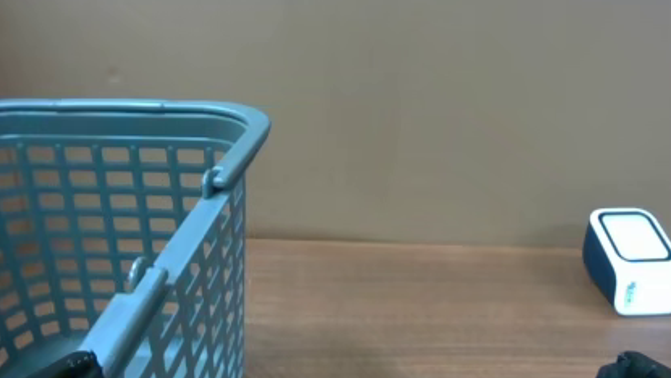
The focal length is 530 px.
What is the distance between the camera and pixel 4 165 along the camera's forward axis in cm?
49.5

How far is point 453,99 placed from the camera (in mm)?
684

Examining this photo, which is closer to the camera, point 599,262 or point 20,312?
point 20,312

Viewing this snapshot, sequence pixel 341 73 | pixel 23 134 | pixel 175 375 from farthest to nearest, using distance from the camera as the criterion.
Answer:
pixel 341 73 → pixel 23 134 → pixel 175 375

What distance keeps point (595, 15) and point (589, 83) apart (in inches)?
3.28

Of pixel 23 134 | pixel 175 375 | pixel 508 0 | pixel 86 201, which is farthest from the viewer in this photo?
pixel 508 0

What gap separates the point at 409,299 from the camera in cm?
65.6

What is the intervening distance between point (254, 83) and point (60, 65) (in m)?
0.268

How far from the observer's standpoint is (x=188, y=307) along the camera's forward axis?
29.1cm

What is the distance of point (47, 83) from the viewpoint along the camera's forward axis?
74.3cm

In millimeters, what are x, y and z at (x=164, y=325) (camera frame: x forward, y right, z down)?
(263, -85, 68)

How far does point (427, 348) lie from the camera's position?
1.891 ft

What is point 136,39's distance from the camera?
2.304 ft

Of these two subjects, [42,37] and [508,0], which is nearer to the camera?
[508,0]

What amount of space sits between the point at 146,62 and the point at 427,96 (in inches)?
14.85

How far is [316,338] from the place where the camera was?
0.597m

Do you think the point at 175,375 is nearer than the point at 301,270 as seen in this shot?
Yes

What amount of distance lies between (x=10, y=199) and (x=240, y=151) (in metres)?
0.310

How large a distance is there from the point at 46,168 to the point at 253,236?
0.357 metres

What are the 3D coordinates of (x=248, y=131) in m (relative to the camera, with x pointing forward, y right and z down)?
(0.394, -0.064, -0.042)

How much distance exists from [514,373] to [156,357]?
0.408 metres

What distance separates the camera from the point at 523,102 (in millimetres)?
675

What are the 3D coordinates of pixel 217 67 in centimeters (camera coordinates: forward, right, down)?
(70.5, -15.5, -16.2)
